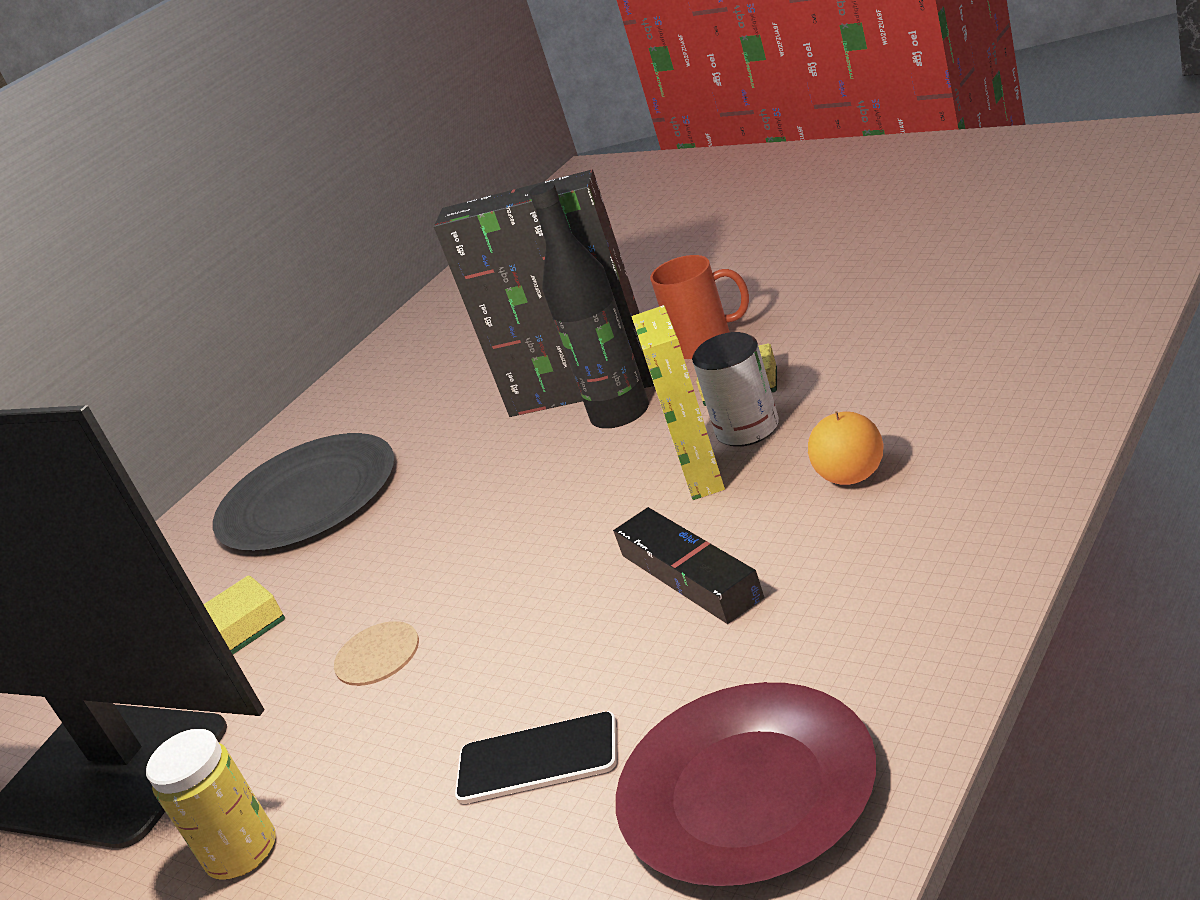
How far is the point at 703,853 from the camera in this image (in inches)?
42.78

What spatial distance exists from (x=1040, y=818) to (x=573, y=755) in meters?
0.958

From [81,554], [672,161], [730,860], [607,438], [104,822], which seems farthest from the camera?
[672,161]

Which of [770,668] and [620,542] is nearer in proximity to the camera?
[770,668]

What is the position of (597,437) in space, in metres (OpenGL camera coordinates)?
(-0.003, 0.015, -1.677)

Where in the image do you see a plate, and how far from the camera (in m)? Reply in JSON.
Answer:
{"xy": [303, 491], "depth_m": 1.778}

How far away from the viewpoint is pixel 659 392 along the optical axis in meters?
1.435

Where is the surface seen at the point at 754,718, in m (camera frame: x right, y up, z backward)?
(0.132, -0.229, -1.193)

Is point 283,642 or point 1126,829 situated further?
point 1126,829

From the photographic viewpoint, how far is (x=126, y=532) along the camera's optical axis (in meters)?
1.140

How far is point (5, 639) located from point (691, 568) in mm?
654

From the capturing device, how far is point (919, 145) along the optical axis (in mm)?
2104

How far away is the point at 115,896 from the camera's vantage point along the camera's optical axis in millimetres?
1262

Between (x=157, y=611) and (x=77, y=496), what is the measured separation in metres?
0.124

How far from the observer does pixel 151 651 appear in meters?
1.235

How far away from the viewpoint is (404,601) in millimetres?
1513

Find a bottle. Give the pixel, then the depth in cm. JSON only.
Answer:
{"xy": [587, 320], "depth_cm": 160.7}

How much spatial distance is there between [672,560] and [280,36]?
1045mm

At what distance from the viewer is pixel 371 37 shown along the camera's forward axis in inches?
82.72
